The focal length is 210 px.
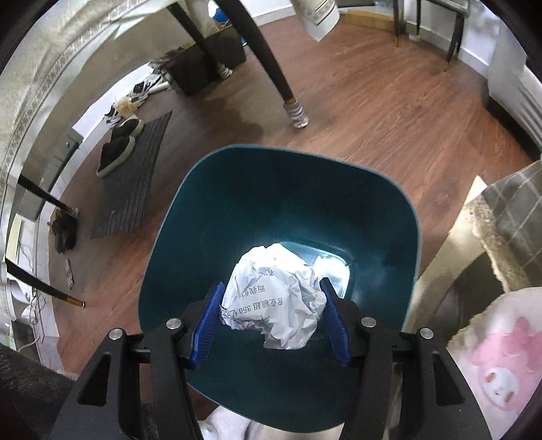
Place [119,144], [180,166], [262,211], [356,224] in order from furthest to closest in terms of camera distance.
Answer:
[119,144], [180,166], [262,211], [356,224]

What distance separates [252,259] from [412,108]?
725 millimetres

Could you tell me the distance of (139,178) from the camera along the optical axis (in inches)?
25.66

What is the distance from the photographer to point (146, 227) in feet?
1.87

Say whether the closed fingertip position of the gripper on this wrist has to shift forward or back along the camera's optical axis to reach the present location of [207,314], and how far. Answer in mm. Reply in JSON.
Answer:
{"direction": "back", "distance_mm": 43}

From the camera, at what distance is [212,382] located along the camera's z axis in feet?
0.47

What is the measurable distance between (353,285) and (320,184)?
231 millimetres

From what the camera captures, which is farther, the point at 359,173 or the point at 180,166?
the point at 180,166

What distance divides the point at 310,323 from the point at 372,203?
0.451 feet

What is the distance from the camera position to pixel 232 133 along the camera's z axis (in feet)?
1.96

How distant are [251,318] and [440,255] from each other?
0.46m

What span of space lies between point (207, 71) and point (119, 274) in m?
0.89

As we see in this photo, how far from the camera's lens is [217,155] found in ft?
0.64

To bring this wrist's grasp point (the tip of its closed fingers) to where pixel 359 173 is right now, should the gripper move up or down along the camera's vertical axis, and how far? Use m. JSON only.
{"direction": "up", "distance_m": 0.082}

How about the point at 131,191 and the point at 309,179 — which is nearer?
the point at 309,179

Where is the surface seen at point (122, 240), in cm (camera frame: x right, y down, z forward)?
(-50.7, 4.1, 58.4)

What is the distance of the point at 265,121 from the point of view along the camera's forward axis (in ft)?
1.91

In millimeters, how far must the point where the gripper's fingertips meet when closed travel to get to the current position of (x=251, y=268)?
30

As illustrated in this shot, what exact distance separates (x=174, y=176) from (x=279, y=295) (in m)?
0.63

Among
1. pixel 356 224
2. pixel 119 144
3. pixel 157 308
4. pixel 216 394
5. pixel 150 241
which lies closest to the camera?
pixel 216 394

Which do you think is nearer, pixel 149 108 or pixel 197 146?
pixel 197 146

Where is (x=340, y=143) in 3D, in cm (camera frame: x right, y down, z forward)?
(18.5, -22.5, 49.3)

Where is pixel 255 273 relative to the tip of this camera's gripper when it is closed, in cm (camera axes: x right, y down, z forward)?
(-0.9, -1.3, -2.5)

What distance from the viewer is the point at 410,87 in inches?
19.87

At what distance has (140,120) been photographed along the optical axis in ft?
2.52

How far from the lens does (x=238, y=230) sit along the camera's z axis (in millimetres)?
324

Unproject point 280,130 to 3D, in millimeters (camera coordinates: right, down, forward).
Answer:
(28, -282, 554)
